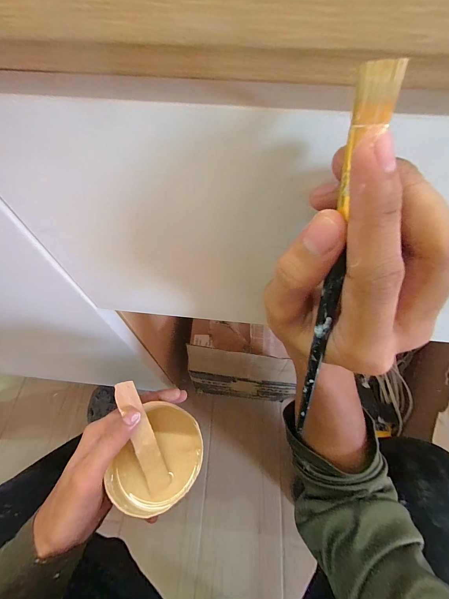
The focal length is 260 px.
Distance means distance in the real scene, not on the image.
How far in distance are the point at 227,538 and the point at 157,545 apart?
16.6 centimetres

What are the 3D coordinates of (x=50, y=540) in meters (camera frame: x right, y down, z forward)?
(-0.129, 0.177, 0.192)

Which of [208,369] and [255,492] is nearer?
[208,369]

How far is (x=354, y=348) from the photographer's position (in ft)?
0.368

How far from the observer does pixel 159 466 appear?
0.244 m

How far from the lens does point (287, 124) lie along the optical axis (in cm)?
10.1

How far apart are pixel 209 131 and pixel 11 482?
0.472m

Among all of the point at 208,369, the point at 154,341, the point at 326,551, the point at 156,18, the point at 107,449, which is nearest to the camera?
the point at 156,18

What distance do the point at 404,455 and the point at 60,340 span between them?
41.52 inches

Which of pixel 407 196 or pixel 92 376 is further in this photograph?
pixel 92 376

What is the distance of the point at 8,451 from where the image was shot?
2.368 ft

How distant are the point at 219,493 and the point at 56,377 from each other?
2.381 feet

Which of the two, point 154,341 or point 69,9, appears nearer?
point 69,9

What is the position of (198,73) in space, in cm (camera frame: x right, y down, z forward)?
(-1.1, -9.2, 10.5)

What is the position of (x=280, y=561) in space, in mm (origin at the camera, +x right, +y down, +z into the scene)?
(126, 607, 625)

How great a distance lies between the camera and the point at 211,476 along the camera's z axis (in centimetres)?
70.1

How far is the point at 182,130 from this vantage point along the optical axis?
0.110 m

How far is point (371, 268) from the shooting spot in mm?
90

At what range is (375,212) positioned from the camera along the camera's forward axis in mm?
83

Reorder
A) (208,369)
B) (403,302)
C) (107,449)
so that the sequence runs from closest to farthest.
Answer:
(403,302) < (107,449) < (208,369)

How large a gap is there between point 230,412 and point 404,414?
1.438ft

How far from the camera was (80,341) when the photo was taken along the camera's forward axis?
101.5 cm

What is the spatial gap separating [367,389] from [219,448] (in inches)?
16.87
